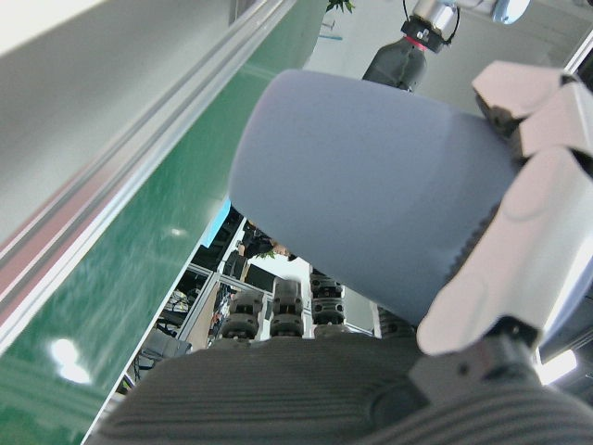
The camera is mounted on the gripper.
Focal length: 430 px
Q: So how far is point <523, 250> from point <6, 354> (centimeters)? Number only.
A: 30.5
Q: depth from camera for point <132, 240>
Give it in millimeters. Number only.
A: 401
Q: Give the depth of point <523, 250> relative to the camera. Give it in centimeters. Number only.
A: 7.4
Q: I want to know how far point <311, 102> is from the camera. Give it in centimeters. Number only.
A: 13.1
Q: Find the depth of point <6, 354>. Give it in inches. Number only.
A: 10.6
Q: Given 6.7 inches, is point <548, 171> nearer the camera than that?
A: Yes.
